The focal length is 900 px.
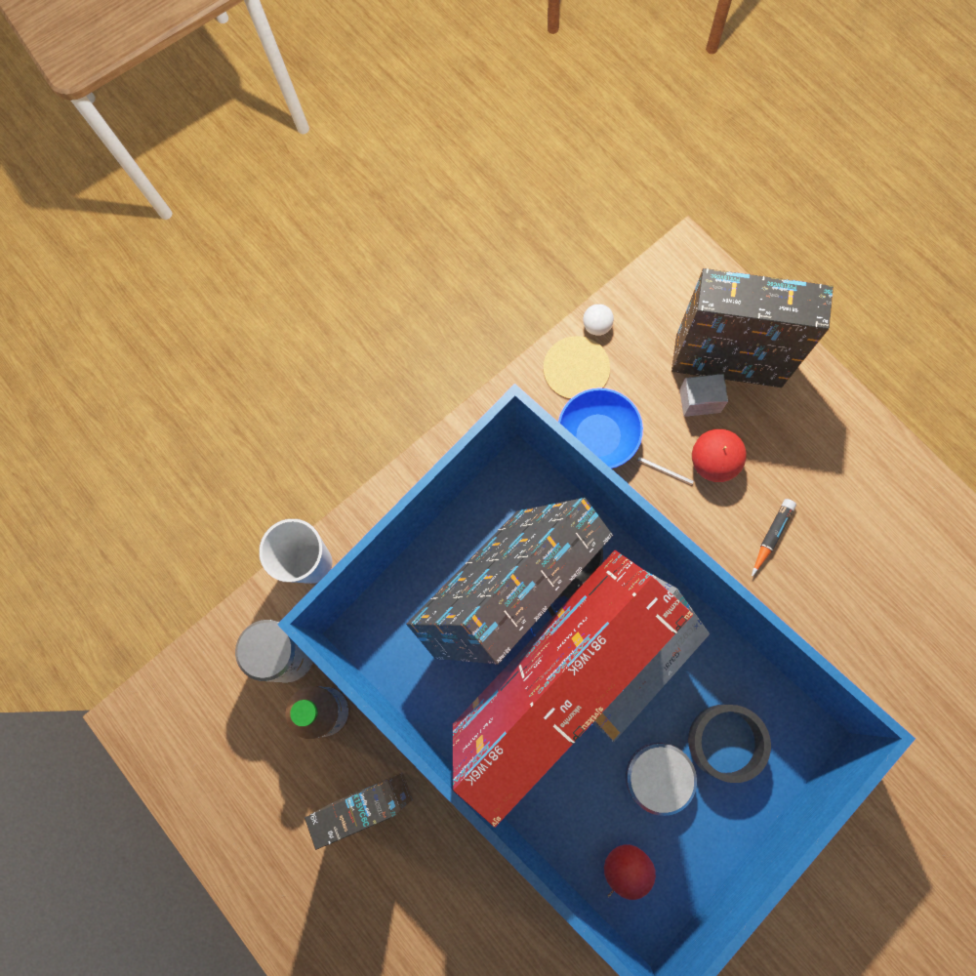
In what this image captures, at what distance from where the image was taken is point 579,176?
2080 mm

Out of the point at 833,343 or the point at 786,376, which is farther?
the point at 833,343

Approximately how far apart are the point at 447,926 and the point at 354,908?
118 millimetres

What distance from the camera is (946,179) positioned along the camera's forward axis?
2.035m

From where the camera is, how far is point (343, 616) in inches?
47.66

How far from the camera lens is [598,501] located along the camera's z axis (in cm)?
119.8

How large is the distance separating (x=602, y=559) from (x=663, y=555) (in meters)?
0.080

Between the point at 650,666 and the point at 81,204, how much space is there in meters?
1.799

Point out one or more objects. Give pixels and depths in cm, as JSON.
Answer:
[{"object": "ball", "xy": [598, 319], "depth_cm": 124.8}, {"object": "can", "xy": [661, 779], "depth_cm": 111.2}]

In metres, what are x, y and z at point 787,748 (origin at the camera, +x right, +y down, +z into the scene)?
(0.379, 0.330, 1.146)

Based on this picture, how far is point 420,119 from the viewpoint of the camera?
2134mm

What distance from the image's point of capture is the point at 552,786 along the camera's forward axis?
3.770ft

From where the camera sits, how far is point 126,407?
2.005 m

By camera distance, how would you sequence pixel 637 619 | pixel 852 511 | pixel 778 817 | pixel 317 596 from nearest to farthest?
pixel 637 619, pixel 317 596, pixel 778 817, pixel 852 511

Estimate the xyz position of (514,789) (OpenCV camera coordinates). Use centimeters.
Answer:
(2.6, 28.7, 86.1)

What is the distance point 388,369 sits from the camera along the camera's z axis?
1996mm

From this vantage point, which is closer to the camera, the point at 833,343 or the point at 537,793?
the point at 537,793

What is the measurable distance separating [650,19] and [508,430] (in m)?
1.468
